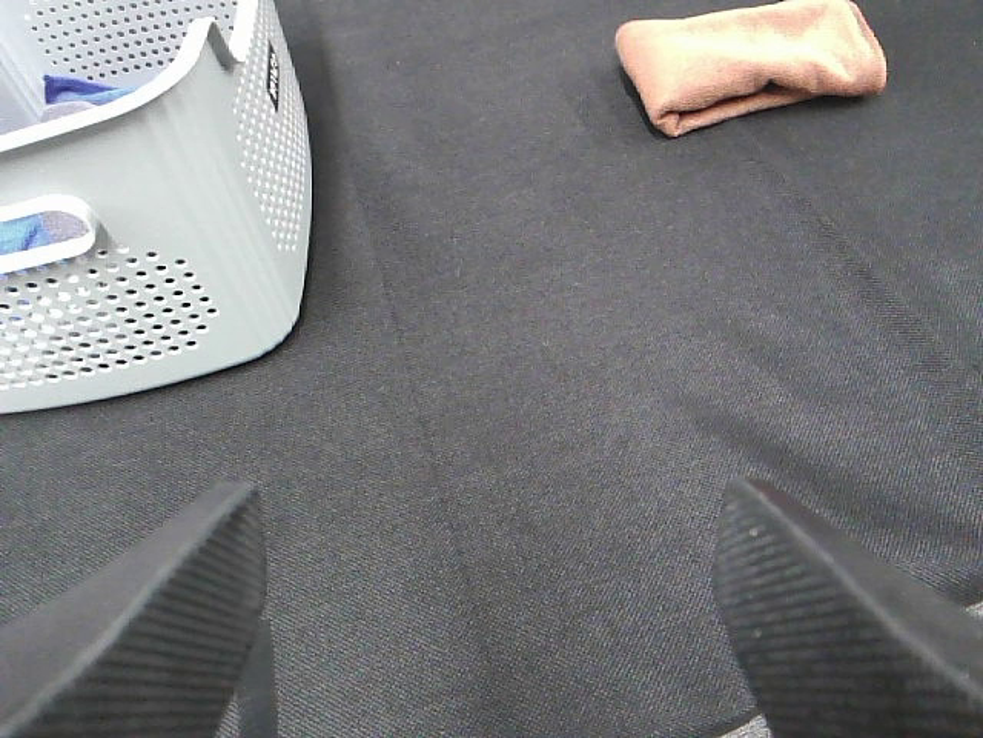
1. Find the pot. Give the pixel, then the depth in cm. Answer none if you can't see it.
none
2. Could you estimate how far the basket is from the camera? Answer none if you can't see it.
Roughly 36.2 centimeters from the viewpoint.
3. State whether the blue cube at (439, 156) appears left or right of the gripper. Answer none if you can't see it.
none
